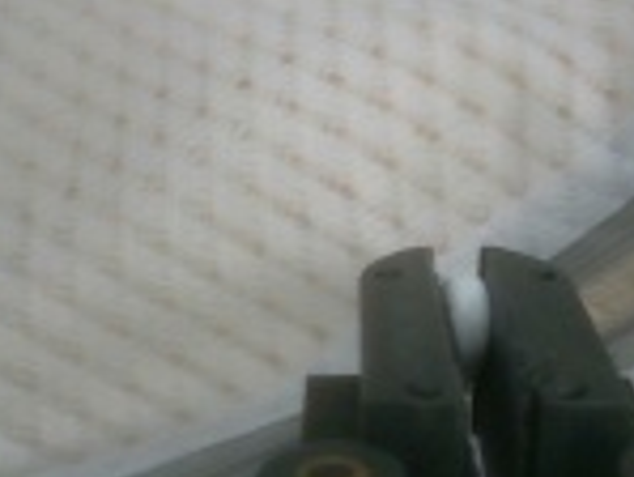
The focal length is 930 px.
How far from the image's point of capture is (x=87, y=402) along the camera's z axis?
131 mm

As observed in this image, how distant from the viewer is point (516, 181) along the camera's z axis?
12.3cm

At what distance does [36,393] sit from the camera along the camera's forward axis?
13.1 cm

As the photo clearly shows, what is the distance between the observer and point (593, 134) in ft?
0.402

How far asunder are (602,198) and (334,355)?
0.135 ft

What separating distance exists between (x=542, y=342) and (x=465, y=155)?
0.186 ft

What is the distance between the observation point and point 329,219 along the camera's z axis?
0.451 ft

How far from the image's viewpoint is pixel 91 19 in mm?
147

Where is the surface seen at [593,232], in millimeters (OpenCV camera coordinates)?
(36, -1, 120)

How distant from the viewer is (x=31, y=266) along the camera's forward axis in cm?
13.7

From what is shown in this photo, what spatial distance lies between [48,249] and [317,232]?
3.9 centimetres

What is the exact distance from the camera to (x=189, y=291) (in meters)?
0.137

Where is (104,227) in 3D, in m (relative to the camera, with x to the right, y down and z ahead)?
(-0.031, -0.001, 0.139)

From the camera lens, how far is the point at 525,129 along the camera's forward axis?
0.409ft

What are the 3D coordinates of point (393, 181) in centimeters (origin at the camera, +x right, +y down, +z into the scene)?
(1.1, -0.8, 13.6)

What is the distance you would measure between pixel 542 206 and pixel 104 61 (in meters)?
0.071
